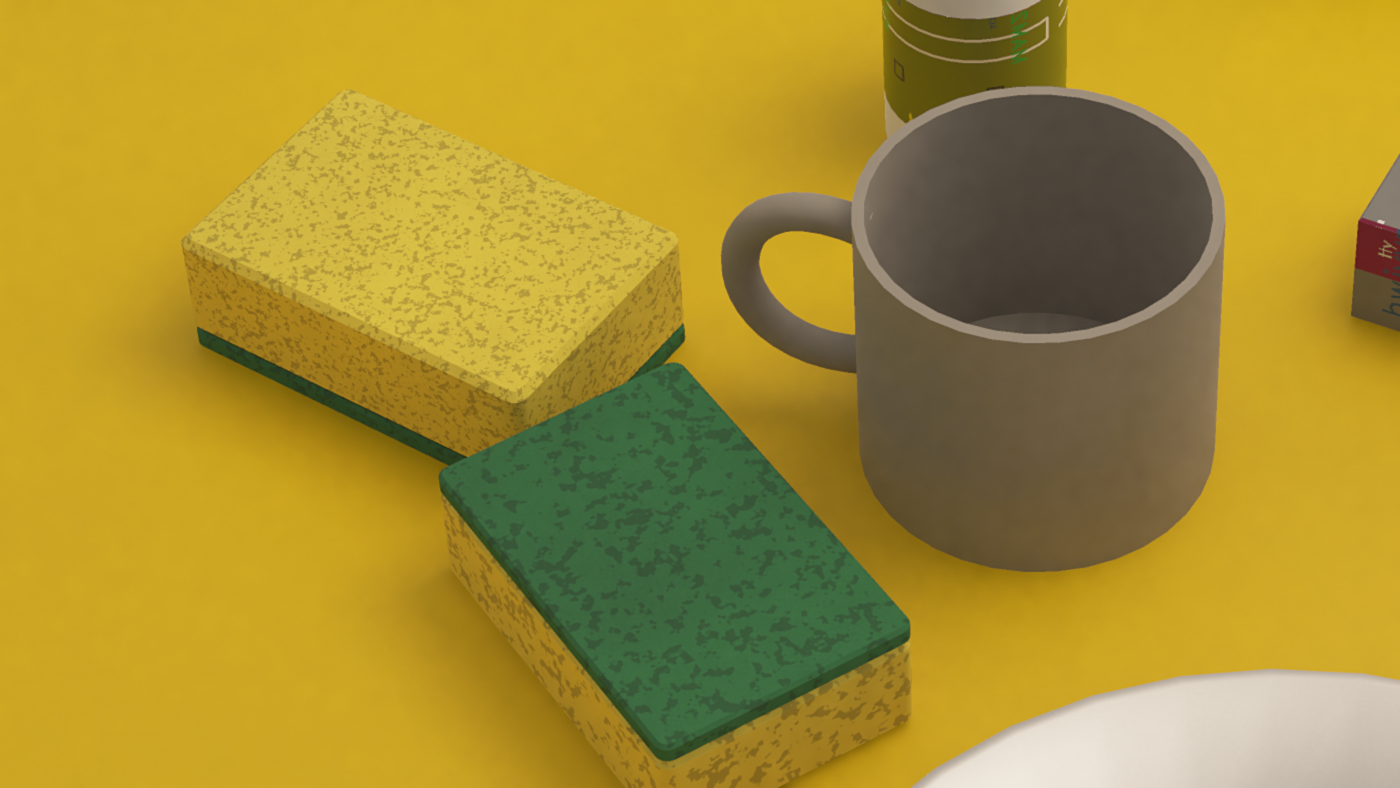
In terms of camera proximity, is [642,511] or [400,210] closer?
[642,511]

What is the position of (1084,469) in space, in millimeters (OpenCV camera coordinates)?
(93, 18, 1106)

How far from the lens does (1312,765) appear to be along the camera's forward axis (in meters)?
1.064

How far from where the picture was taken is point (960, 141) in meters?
1.141

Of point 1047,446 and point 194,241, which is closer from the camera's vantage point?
point 1047,446

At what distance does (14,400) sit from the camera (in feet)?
3.907

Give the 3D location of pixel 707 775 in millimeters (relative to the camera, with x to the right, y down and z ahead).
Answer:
(2, 89, 1066)

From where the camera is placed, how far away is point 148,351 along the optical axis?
1.201 m

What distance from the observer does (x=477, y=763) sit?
1.097 metres

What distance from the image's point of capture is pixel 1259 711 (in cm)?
106.9

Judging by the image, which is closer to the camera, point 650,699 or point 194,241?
point 650,699

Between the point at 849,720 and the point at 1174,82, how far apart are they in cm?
25.6

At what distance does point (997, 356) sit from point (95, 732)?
0.238 meters

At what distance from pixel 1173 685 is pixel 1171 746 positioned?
1.5cm

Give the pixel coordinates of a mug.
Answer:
(1023, 259)

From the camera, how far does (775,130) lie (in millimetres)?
1250

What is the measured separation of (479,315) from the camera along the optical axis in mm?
1149

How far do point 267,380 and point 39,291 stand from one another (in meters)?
0.073
